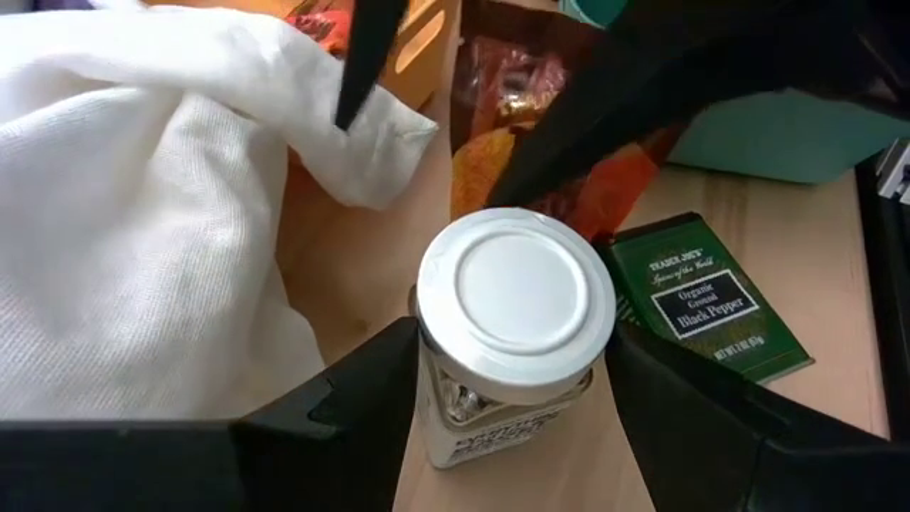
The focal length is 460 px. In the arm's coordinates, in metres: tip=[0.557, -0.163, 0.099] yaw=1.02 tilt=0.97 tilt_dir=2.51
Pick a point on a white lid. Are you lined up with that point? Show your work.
White lid: pixel (516, 297)
Going straight down, the gripper lands at: (501, 339)
Gap right in the picture ≈ 0.001 m
Gap up in the picture ≈ 0.004 m
Picture right, in the arm's axes = (cos(yaw), sin(yaw)) = (cos(1.02), sin(1.02)) = (0.523, 0.852)
Picture up, in the arm's axes = (-sin(yaw), cos(yaw)) = (-0.852, 0.523)
Move = gap right * picture right + gap up * picture up = 0.001 * (0.523, 0.852) + 0.004 * (-0.852, 0.523) = (-0.003, 0.003) m
New position = tip + move = (0.557, -0.163) + (-0.003, 0.003) = (0.554, -0.160) m
Length of the move = sqrt((-0.003)^2 + 0.003^2) = 0.004 m
Lined up (within 0.02 m)? 0.004 < 0.02, so yes
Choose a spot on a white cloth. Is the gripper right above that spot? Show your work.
White cloth: pixel (159, 97)
Going straight down, the gripper lands at: (501, 339)
Gap right in the picture ≈ -0.085 m
Gap up in the picture ≈ 0.044 m
Picture right, in the arm's axes = (cos(yaw), sin(yaw)) = (cos(1.02), sin(1.02)) = (0.523, 0.852)
Picture up, in the arm's axes = (-sin(yaw), cos(yaw)) = (-0.852, 0.523)
Move = gap right * picture right + gap up * picture up = -0.085 * (0.523, 0.852) + 0.044 * (-0.852, 0.523) = (-0.082, -0.049) m
New position = tip + move = (0.557, -0.163) + (-0.082, -0.049) = (0.475, -0.212) m
Length of the move = sqrt((-0.082)^2 + (-0.049)^2) = 0.096 m
Lined up (within 0.02 m)? 0.096 >= 0.02, so no
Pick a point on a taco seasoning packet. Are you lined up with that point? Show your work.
Taco seasoning packet: pixel (526, 47)
Going straight down, the gripper lands at: (501, 339)
Gap right in the picture ≈ 0.007 m
Gap up in the picture ≈ 0.086 m
Picture right, in the arm's axes = (cos(yaw), sin(yaw)) = (cos(1.02), sin(1.02)) = (0.523, 0.852)
Picture up, in the arm's axes = (-sin(yaw), cos(yaw)) = (-0.852, 0.523)
Move = gap right * picture right + gap up * picture up = 0.007 * (0.523, 0.852) + 0.086 * (-0.852, 0.523) = (-0.070, 0.051) m
New position = tip + move = (0.557, -0.163) + (-0.070, 0.051) = (0.487, -0.112) m
Length of the move = sqrt((-0.070)^2 + 0.051^2) = 0.087 m
Lined up (within 0.02 m)? 0.087 >= 0.02, so no
